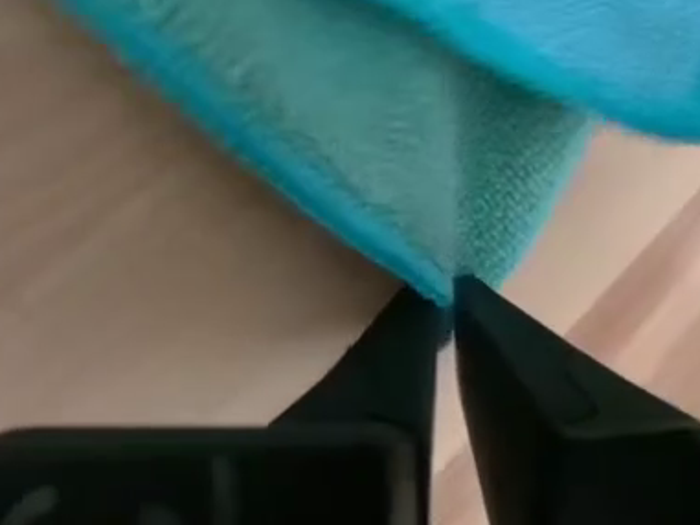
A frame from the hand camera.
Are the gripper fingertips closer than 7.9 cm to the towel located at (395, 22)? yes
